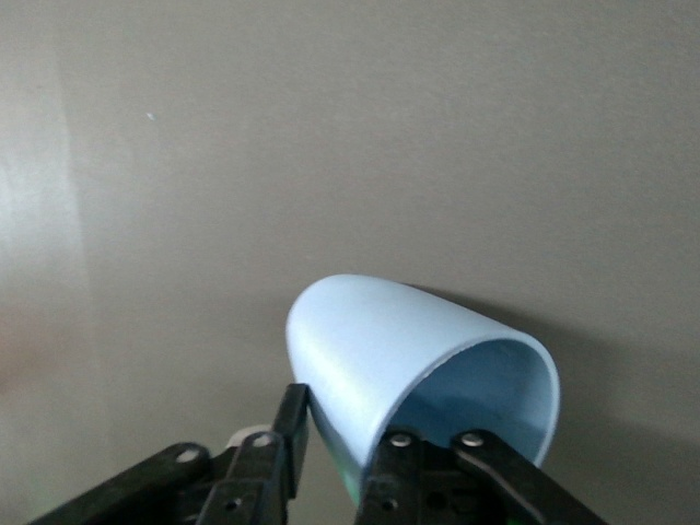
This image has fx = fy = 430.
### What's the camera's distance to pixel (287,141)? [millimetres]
248

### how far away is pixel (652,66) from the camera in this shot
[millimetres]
150

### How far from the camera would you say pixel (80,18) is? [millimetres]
351

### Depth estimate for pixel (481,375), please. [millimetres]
169

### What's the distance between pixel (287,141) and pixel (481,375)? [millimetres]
167

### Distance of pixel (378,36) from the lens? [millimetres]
206

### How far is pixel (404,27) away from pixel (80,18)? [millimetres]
309

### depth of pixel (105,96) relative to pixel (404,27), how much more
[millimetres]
149

